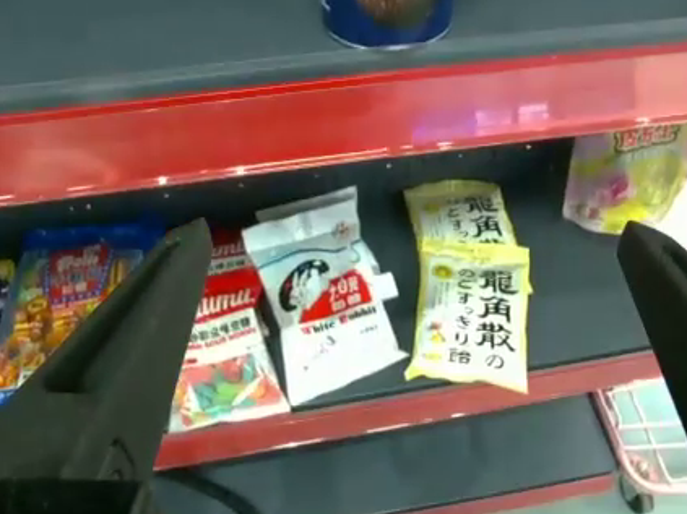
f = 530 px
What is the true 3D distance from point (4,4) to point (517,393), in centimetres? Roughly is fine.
around 57 cm
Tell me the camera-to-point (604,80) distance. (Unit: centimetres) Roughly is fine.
around 26 cm
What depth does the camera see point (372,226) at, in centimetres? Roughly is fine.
around 73 cm
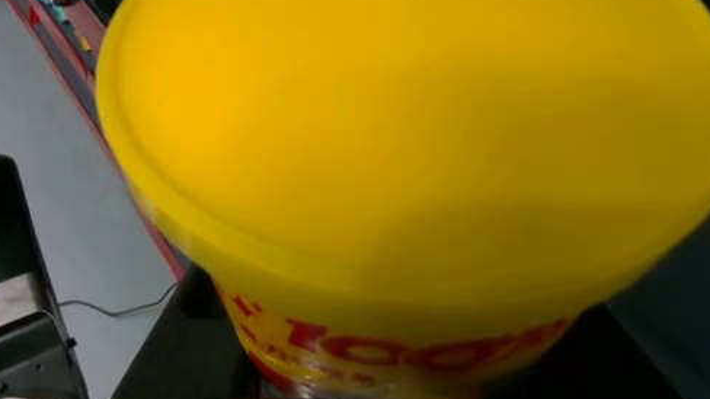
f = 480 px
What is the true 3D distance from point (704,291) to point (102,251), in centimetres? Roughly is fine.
around 147 cm
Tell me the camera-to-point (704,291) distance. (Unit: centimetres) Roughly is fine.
around 33 cm
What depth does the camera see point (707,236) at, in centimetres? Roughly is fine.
around 35 cm
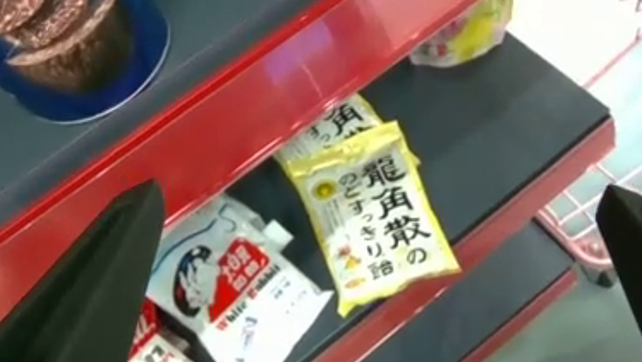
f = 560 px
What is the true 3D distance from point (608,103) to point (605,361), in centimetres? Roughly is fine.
around 53 cm
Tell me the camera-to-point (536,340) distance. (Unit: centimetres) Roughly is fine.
around 101 cm
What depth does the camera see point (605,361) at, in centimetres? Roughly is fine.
around 98 cm
